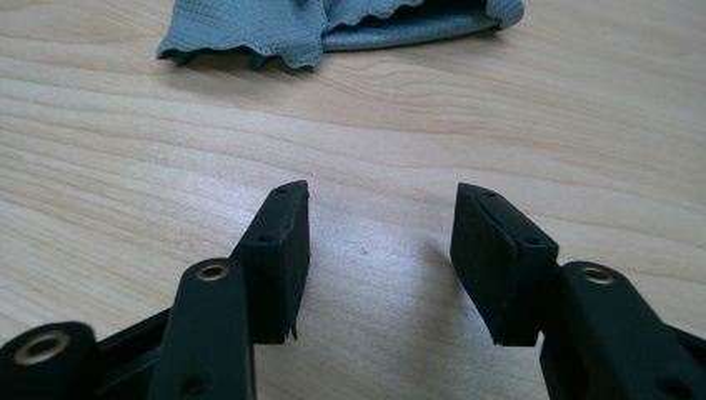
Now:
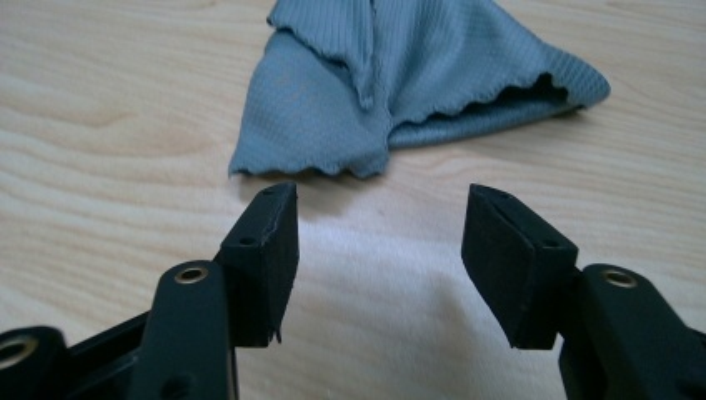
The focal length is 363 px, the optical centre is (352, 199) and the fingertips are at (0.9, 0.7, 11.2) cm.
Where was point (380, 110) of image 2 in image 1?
[316, 8]
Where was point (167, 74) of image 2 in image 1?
out of view
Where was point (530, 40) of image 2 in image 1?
out of view
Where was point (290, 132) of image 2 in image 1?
[223, 13]
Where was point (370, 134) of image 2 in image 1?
[304, 27]
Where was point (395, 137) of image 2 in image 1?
[329, 38]
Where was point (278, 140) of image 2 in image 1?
[210, 22]
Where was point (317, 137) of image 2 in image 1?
[250, 19]
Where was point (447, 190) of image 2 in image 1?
[376, 88]
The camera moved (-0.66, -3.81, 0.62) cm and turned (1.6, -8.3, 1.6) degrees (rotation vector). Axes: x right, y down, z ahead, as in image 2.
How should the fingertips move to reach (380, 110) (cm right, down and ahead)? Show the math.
Match in image 1: (316, 8)
Lens distortion: small
Without the rotation = (316, 8) rotated by (-1.6, 8.3, -1.6) degrees = (364, 22)
Parallax in y = 22 − 110 = -88 px
Pixels from centre = 22 − 199 = -177 px
Depth = (focal length × move down − pixels from centre × move ahead) / parallax = (363 × (-3.81) − (-177) × 0.62) / (-88) = (-1383.03 − (-109.74)) / (-88) = -1273.29 / (-88) = 14.5 cm
Right of the camera = (x − centre x) × depth / focal length = (380 − 352) × 14.5 / 363 = 1.1 cm
Down from the camera = (y − centre y) × depth / focal length = (110 − 199) × 14.5 / 363 = -3.6 cm
Offset = (right, down, depth) − fingertips = (1.1, -3.6, 14.5) − (0.9, 0.7, 11.2) = (0.2, -4.3, 3.3) cm
Between the fingers? no
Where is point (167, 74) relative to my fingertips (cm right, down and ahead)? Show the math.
Match in image 1: out of view, so can't triangulate
Estimated depth ≈ 18.9 cm
Right of the camera = (x − centre x) × depth / focal length = (167 − 352) × 18.9 / 363 = -9.6 cm
Down from the camera = (y − centre y) × depth / focal length = (74 − 199) × 18.9 / 363 = -6.5 cm
Offset = (right, down, depth) − fingertips = (-9.6, -6.5, 18.9) − (0.9, 0.7, 11.2) = (-10.5, -7.2, 7.7) cm
Between the fingers? no
